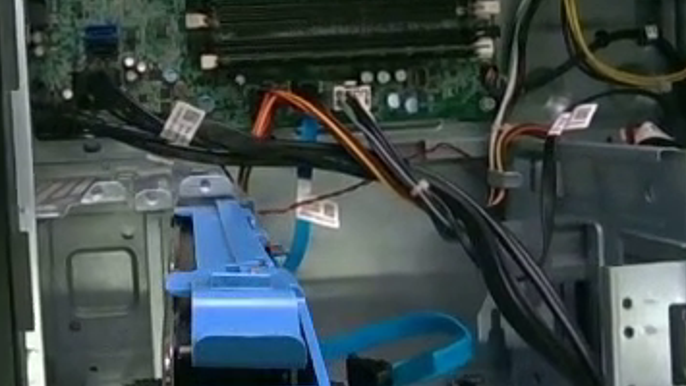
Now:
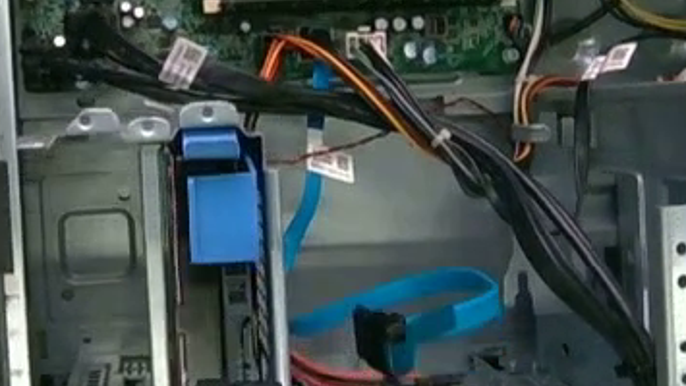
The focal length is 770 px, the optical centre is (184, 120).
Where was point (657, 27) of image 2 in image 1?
[621, 82]
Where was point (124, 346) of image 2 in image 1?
[128, 375]
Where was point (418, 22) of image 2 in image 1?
[401, 74]
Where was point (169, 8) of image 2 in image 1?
[169, 62]
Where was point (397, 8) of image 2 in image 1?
[381, 62]
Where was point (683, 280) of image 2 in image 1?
[628, 331]
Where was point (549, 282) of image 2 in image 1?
[515, 325]
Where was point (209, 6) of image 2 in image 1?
[207, 63]
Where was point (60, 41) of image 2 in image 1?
[68, 94]
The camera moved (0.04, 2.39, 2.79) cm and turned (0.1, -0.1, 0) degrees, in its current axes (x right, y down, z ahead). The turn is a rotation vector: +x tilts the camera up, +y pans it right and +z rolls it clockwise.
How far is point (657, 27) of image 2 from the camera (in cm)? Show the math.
Same point in image 1: (621, 82)
Lens distortion: small
Without the rotation = (621, 82) rotated by (-0.1, 0.1, 0) degrees = (623, 83)
Parallax in y = 83 - 27 = 56 px
Pixels from centre = 83 - 120 = -37 px
Depth = (focal length * move down - pixels from centre * move ahead) / parallax = (770 * 2.39 - (-37) * 2.79) / 56 = (1840.3 - (-103.23)) / 56 = 1943.53 / 56 = 34.7 cm
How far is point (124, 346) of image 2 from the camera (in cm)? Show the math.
Same point in image 1: (128, 375)
Lens distortion: small
Without the rotation = (128, 375) rotated by (-0.1, 0.1, 0) degrees = (129, 376)
Parallax in y = 376 - 346 = 30 px
Pixels from centre = 376 - 120 = 256 px
Depth = (focal length * move down - pixels from centre * move ahead) / parallax = (770 * 2.39 - 256 * 2.79) / 30 = (1840.3 - 714.24) / 30 = 1126.06 / 30 = 37.5 cm
